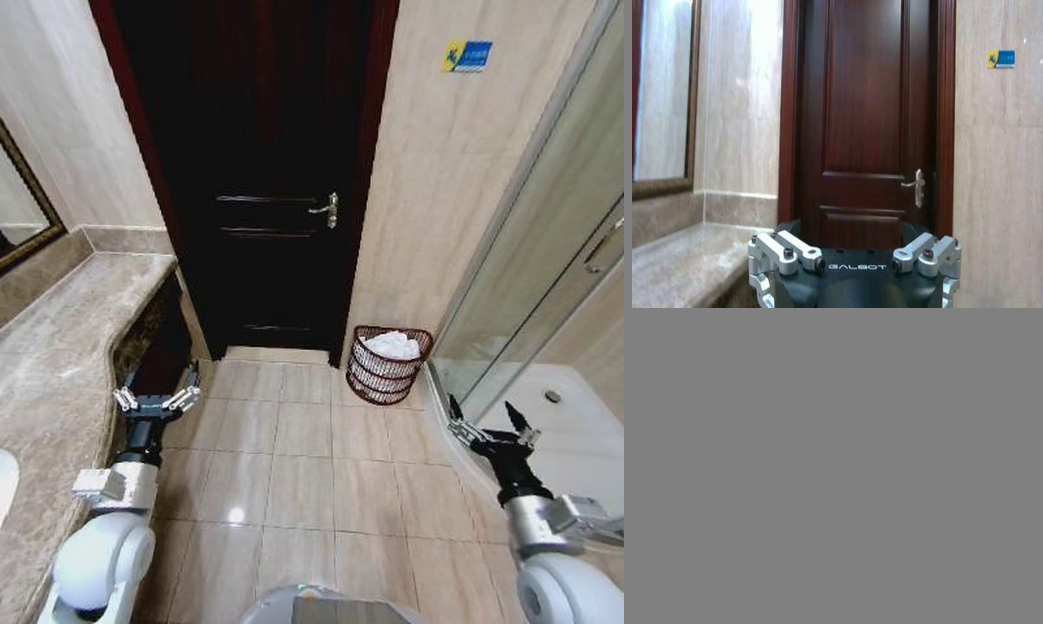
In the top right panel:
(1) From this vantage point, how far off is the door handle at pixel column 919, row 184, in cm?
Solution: About 105.1 cm from the camera.
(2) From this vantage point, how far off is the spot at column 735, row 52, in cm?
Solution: About 105.7 cm from the camera.
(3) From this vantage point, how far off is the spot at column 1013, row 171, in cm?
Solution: About 95.1 cm from the camera.
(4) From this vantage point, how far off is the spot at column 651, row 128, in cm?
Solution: About 77.9 cm from the camera.
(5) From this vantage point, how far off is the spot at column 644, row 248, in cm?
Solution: About 75.2 cm from the camera.
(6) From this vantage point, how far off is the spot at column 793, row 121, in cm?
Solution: About 100.1 cm from the camera.
